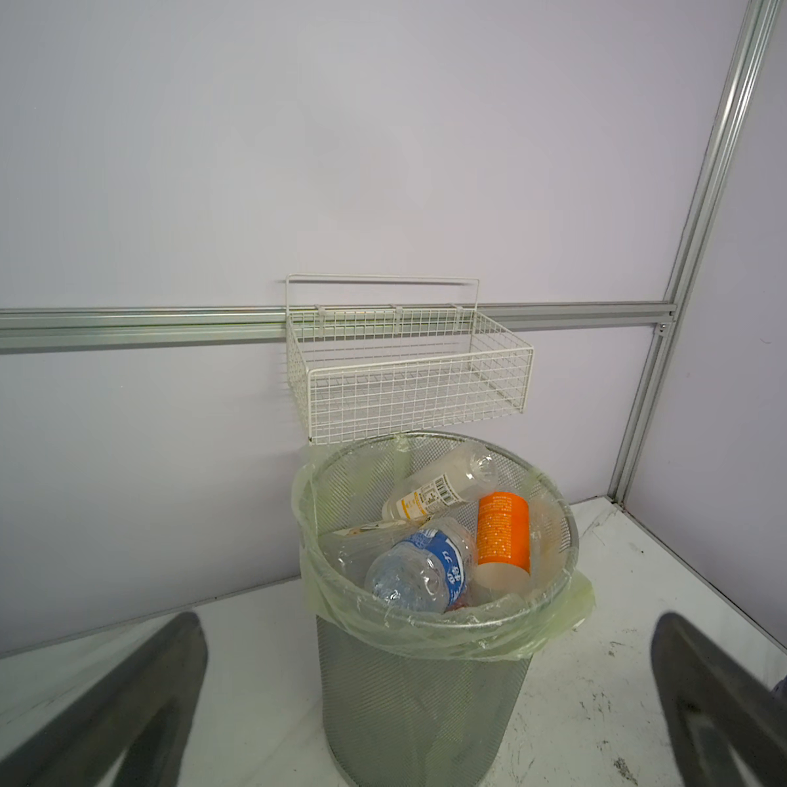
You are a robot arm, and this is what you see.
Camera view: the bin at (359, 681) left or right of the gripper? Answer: Left.
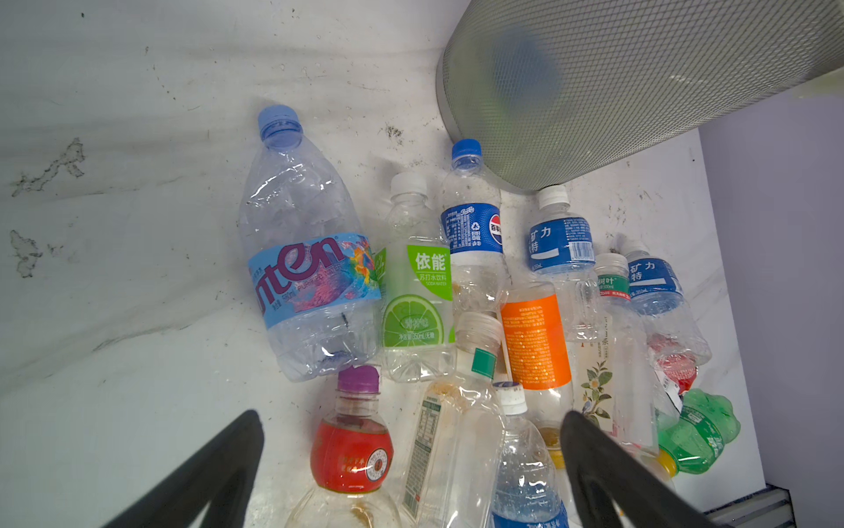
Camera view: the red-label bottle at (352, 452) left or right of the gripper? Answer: Left.
